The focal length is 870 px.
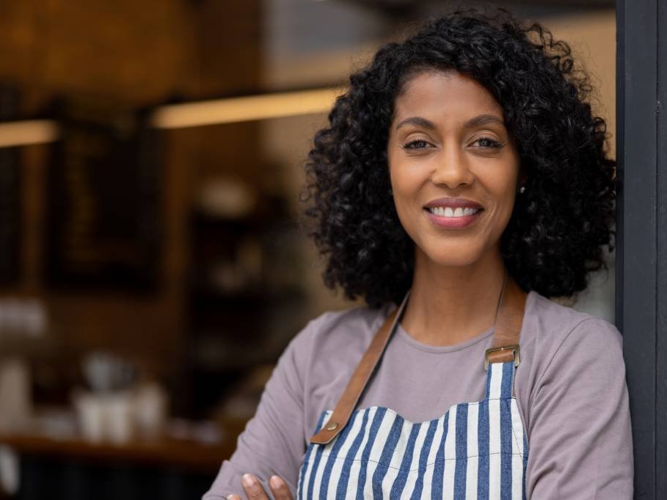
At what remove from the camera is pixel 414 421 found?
1.37 meters

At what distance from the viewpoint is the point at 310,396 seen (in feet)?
4.96

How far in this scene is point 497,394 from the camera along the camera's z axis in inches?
50.0

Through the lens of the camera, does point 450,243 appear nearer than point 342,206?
Yes

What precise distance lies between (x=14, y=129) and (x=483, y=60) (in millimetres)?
4291

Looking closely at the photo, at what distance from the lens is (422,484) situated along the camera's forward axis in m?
1.27

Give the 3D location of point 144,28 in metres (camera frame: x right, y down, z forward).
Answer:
(-1.19, -1.39, 5.46)

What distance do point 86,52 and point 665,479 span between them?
15.4 ft

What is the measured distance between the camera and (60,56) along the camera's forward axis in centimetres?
517

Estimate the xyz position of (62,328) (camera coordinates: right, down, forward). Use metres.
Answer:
(-1.66, 0.48, 5.35)

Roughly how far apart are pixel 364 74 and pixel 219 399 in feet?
14.7

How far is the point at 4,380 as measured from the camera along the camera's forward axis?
4.11m

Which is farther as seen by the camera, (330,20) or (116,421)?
(330,20)

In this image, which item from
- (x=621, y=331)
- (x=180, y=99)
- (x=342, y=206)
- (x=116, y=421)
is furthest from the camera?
(x=180, y=99)

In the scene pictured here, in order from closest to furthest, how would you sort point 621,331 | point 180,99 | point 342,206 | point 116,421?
point 621,331, point 342,206, point 116,421, point 180,99

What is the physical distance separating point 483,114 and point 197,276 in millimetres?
4455

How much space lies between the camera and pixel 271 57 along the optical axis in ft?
18.6

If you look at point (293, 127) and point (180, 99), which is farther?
point (293, 127)

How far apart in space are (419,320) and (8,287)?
420 cm

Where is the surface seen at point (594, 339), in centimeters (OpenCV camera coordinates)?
(37, 13, 124)

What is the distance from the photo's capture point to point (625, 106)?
4.17 feet

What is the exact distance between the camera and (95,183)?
538 centimetres

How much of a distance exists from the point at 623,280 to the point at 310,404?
56 cm
